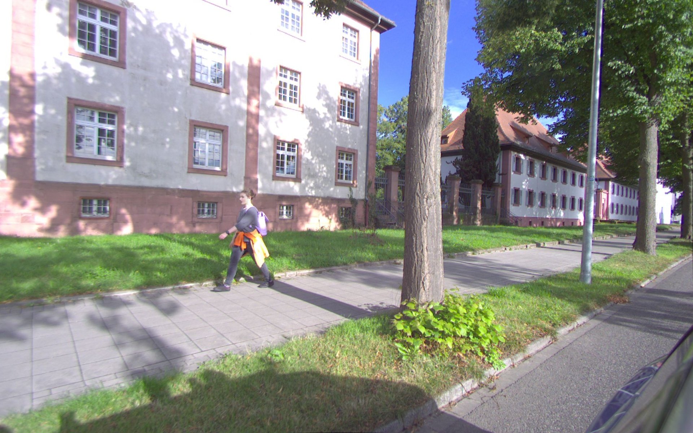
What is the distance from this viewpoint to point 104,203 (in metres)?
12.3

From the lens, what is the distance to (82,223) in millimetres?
11792

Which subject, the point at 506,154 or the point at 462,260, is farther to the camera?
the point at 506,154

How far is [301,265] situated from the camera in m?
7.12

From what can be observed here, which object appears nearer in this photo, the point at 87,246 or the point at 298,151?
the point at 87,246

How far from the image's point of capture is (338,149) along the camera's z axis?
18948 mm

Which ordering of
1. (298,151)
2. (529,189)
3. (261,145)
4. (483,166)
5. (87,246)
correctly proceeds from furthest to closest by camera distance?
(529,189)
(483,166)
(298,151)
(261,145)
(87,246)

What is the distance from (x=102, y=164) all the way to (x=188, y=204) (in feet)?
10.2

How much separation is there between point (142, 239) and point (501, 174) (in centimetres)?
3082

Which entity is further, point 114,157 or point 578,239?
point 578,239

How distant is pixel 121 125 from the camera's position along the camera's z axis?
1251cm

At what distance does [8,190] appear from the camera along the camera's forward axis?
10595 millimetres

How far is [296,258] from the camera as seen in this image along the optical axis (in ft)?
26.2

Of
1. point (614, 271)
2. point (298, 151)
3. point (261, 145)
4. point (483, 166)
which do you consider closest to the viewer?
point (614, 271)

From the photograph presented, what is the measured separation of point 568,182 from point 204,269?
4651 centimetres

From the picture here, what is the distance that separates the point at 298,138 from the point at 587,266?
1262 centimetres

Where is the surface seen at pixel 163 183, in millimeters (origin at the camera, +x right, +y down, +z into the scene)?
(-6685, -1048, 13417)

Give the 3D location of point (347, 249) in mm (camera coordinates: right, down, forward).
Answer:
(142, 928, 9436)

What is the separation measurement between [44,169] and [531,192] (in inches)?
1484

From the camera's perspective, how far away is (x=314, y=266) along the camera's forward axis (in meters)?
7.22

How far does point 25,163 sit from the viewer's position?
10.8 metres

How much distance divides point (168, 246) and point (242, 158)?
7.74m

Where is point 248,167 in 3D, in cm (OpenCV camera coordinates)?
(-407, -189, 1562)
